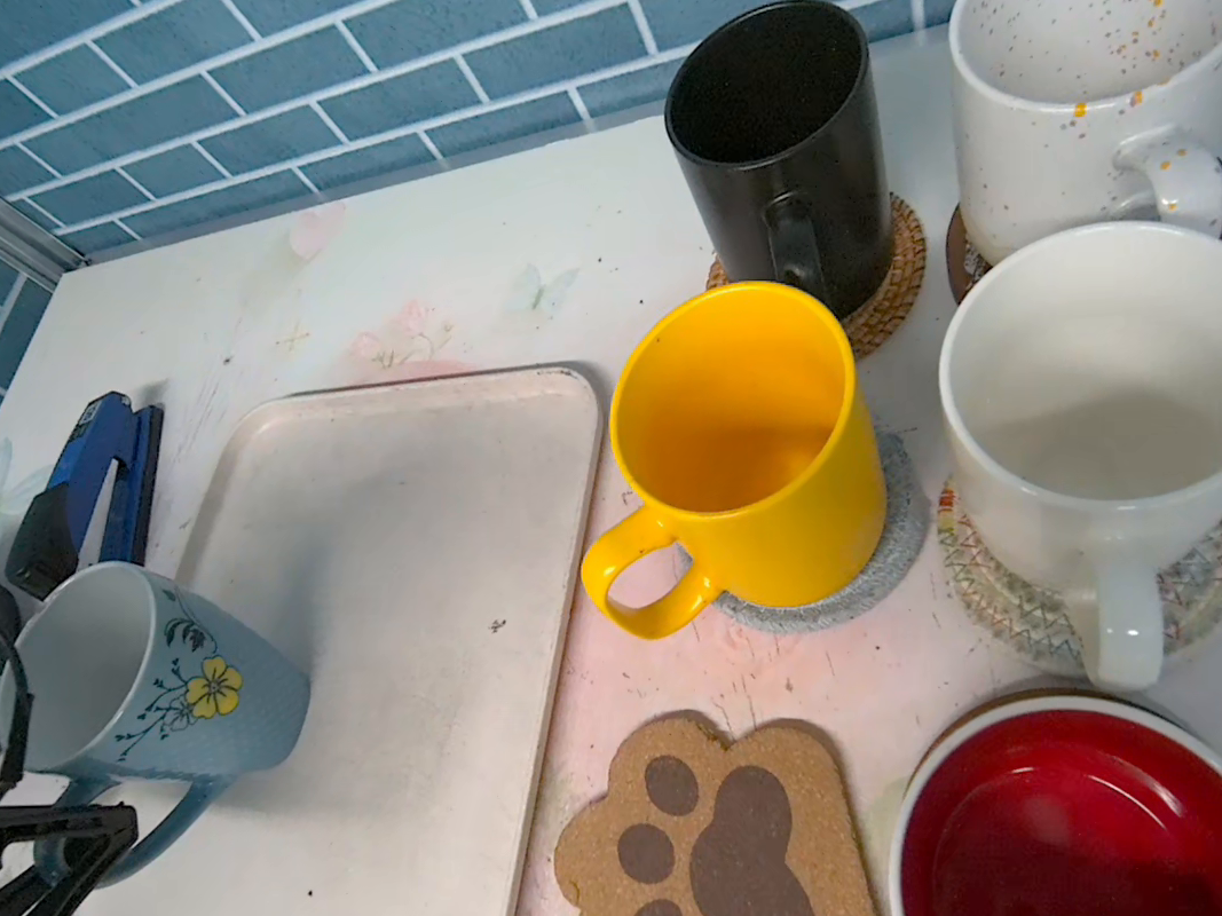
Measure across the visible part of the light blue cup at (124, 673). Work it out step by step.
True size ≈ 11.3 cm
Edge pixels: (58, 586), (217, 793)
Size in the image = √((217 − 58)² + (793 − 586)²) = 261 px
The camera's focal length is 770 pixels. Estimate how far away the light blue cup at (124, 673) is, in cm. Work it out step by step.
Depth = focal length × true size ÷ size in the image = 770 × 11.3 ÷ 261 = 33.3 cm
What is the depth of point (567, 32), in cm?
47.9
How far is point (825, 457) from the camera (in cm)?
22.7
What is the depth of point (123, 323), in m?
0.627
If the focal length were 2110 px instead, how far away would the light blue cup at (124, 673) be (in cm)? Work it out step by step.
Depth = focal length × true size ÷ size in the image = 2110 × 11.3 ÷ 261 = 91.4 cm
